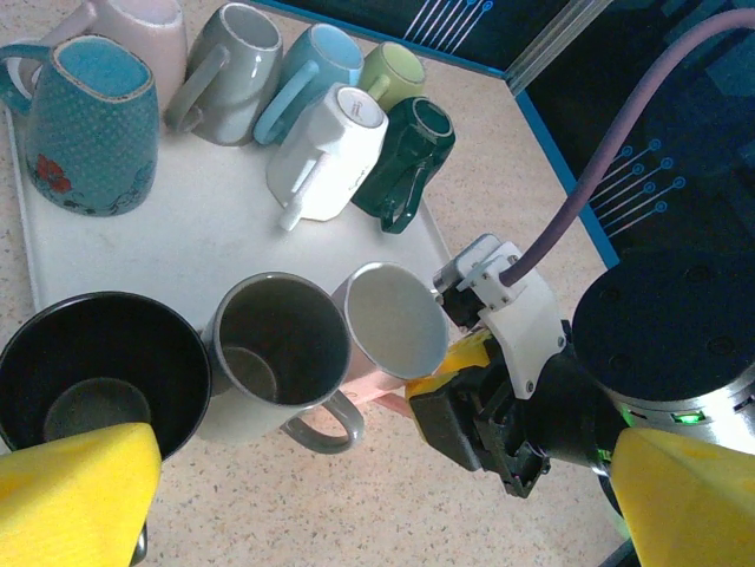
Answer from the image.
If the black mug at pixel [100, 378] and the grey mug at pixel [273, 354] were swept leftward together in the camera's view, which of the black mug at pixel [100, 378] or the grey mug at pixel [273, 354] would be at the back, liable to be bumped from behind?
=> the grey mug
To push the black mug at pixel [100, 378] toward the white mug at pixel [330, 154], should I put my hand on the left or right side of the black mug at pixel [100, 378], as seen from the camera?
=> left
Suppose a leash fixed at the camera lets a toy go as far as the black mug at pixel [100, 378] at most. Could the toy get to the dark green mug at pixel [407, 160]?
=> no
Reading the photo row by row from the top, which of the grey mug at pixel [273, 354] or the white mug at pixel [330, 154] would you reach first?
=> the white mug
